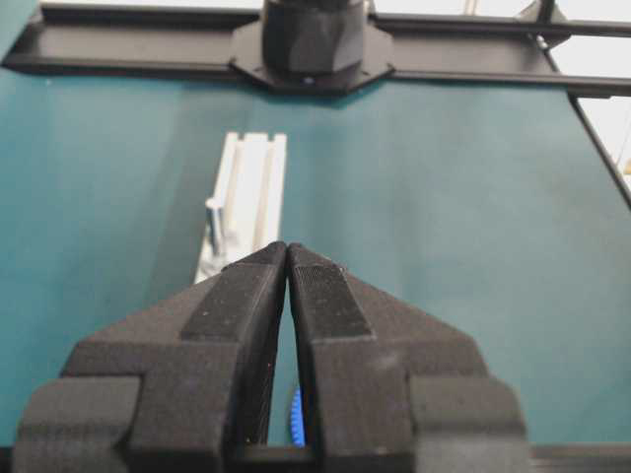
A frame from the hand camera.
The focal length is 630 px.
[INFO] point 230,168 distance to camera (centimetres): 64.1
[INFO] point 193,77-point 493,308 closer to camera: point 493,308
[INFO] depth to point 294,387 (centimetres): 44.0
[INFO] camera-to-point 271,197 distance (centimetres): 60.3
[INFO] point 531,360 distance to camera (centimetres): 46.2
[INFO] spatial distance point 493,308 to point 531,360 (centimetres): 5.8
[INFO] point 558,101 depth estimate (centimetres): 80.6
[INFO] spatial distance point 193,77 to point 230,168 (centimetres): 22.0
